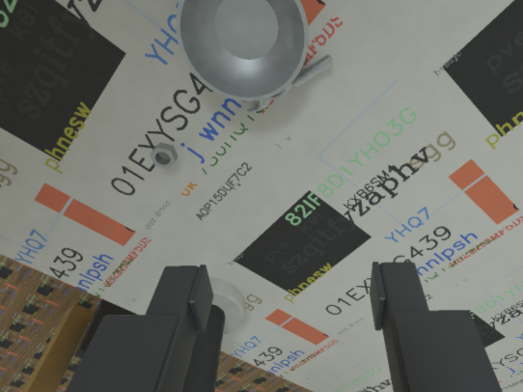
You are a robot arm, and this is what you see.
distance from camera to the drill bit:
311 mm
fingertips to the bowl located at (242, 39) along approach axis:
211 mm
required lateral move for the bowl:
left
the nut separation from fingertips:
252 mm
